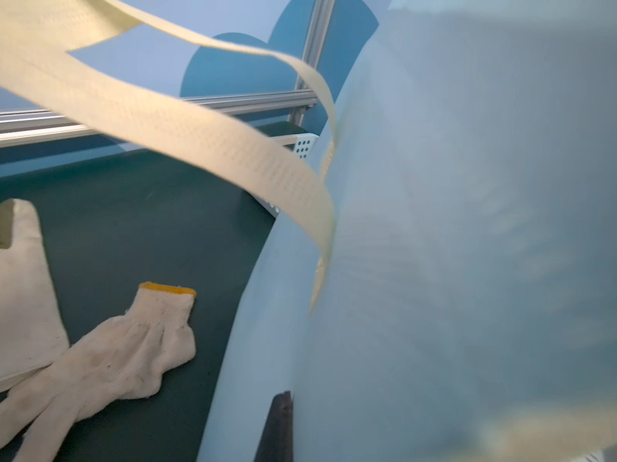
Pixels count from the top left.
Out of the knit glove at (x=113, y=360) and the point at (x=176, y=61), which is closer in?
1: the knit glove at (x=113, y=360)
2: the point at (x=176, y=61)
1
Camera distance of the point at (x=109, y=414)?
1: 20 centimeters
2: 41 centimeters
1
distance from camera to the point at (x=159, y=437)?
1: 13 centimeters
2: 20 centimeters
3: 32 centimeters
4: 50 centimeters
2
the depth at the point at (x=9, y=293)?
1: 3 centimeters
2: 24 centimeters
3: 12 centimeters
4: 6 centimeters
2
